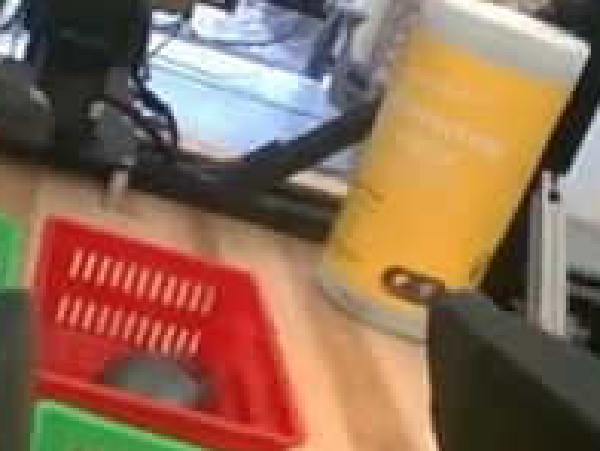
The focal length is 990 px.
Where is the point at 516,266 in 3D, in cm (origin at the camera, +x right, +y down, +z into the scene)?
(16.2, 3.0, 79.8)

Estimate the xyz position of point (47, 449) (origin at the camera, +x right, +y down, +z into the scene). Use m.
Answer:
(-0.088, 0.077, 0.335)

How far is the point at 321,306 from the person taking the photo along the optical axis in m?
0.668

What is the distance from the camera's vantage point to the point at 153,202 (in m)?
0.729

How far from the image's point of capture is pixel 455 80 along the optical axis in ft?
2.021

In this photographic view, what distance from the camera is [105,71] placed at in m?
0.717

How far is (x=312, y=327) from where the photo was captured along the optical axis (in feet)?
2.075

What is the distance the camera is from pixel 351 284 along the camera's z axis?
667 millimetres

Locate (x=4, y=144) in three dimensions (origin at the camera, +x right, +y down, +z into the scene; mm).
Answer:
(-219, -59, 705)

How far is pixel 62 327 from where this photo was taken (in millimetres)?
499

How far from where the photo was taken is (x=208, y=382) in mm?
472

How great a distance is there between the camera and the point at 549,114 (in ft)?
2.080

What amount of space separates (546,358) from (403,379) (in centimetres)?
52.8
